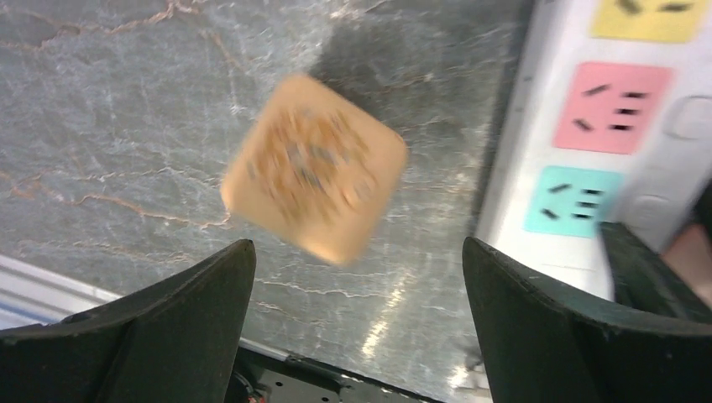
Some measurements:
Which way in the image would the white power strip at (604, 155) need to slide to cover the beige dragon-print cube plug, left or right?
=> left
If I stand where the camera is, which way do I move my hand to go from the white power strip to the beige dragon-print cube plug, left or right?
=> left
